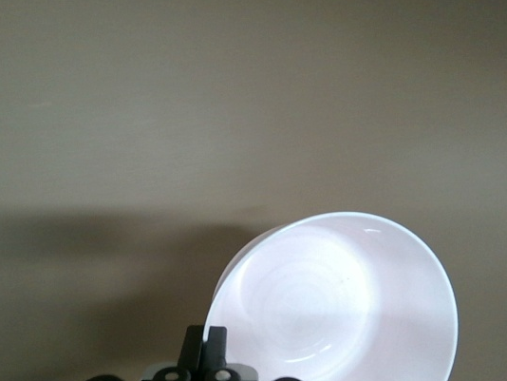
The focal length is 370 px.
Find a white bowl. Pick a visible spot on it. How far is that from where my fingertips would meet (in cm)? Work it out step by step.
Where the fingertips would meet: at (205, 347), depth ≈ 16.4 cm
White bowl: at (336, 301), depth ≈ 20.0 cm
Forward = object depth − fingertip depth = 20.0 − 16.4 = 3.6 cm
Right of the fingertips ≈ 6.9 cm
Down from the fingertips ≈ -1.1 cm
Total distance = √(forward² + right² + down²) = √(3.6² + 6.9² + (-1.1)²) = 7.9 cm
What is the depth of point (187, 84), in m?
0.253
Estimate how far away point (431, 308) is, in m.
0.169
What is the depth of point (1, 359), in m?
0.233
